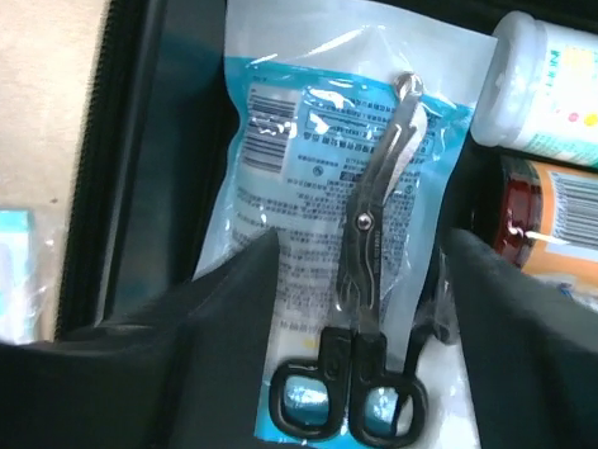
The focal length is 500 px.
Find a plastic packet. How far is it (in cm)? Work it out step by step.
Position in the image: (312, 61)
Edge pixels: (261, 438), (365, 1)
Size in the image = √((365 - 261)² + (438 - 1)²) = 449 px
Physical size ≈ 17.3 cm
Depth = focal length × physical size / size in the image = 500 × 17.3 / 449 = 19.3 cm
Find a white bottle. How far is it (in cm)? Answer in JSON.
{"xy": [577, 97], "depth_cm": 15.2}
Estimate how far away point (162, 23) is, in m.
0.119
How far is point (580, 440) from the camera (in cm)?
6.2
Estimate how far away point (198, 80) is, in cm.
15.6
